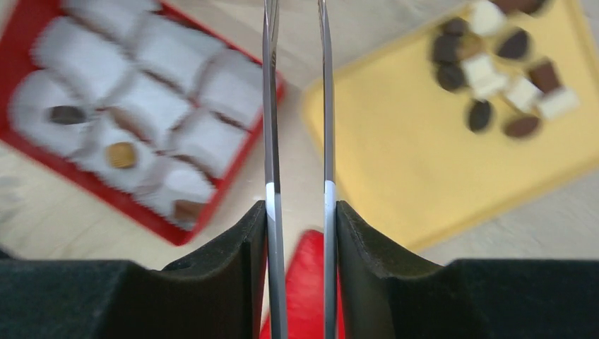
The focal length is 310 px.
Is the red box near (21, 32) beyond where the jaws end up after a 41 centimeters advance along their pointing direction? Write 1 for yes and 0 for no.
0
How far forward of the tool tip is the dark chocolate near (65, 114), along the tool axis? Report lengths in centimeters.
About 17.6 centimeters.
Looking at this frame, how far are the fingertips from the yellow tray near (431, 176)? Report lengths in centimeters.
About 24.7 centimeters.
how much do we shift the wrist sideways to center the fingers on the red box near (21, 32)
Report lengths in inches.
10.8 inches left.
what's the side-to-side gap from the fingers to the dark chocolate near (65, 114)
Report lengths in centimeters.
26.0 centimeters left.
